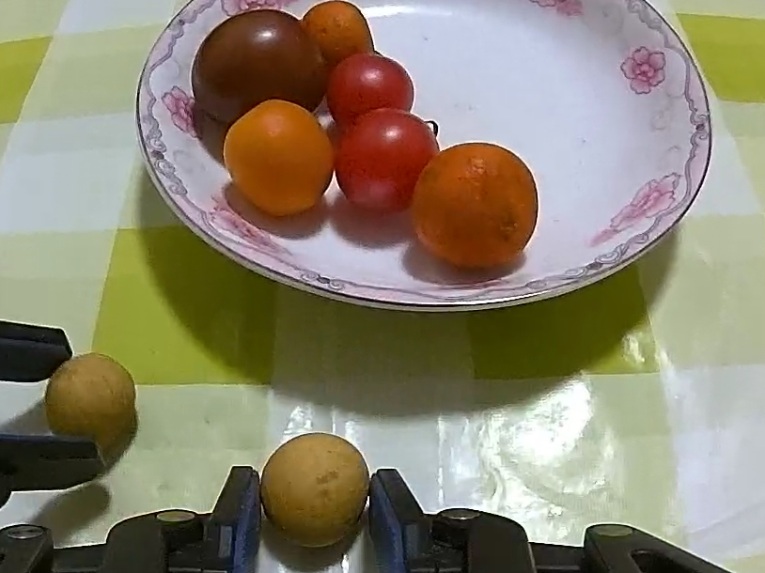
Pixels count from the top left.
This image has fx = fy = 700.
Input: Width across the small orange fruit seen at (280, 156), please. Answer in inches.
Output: 1.2 in or so.
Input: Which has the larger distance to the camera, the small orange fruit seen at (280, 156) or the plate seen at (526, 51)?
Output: The plate, it's more distant.
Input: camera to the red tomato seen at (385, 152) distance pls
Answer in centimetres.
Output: I'd estimate 19.1 cm.
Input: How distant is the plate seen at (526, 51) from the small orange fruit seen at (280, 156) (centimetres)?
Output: It comes to 11.6 cm.
